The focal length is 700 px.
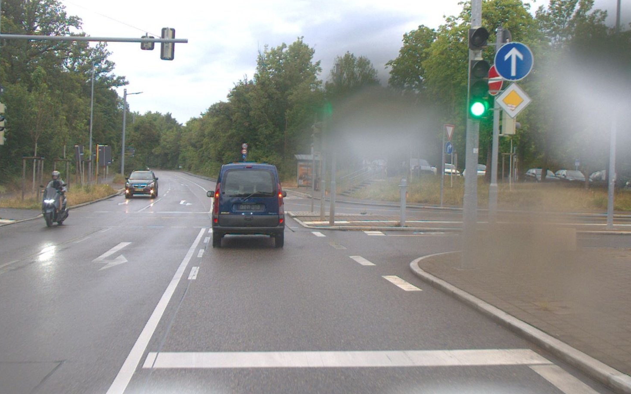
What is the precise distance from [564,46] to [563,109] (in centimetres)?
803

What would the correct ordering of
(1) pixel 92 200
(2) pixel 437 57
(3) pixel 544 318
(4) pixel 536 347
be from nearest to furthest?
1. (4) pixel 536 347
2. (3) pixel 544 318
3. (1) pixel 92 200
4. (2) pixel 437 57

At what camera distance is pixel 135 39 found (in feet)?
74.7

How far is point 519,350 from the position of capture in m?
6.32

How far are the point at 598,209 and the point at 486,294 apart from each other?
24086 millimetres

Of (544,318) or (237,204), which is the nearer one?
(544,318)

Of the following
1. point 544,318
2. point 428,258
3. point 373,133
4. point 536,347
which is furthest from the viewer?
point 373,133

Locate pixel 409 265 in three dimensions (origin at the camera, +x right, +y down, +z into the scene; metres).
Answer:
(1.65, 1.15, 12.36)

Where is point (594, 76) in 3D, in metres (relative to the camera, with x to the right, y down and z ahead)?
(13.67, -5.63, 34.37)

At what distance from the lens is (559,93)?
34.5m

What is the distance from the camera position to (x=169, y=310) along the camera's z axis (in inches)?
320

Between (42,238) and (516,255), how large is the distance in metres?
11.0

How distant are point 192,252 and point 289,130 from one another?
198 ft

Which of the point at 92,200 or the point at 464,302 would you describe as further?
the point at 92,200

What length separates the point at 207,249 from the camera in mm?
14744

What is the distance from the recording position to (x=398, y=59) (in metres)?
49.1

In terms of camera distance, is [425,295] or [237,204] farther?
[237,204]

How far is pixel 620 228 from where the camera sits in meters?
21.5

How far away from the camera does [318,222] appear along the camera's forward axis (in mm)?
22206

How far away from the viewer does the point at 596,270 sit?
10.6m

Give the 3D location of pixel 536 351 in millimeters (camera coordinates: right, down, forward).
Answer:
(1961, 1304, 6288)

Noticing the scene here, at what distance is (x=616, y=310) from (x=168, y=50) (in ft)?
60.5

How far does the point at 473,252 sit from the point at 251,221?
14.9ft
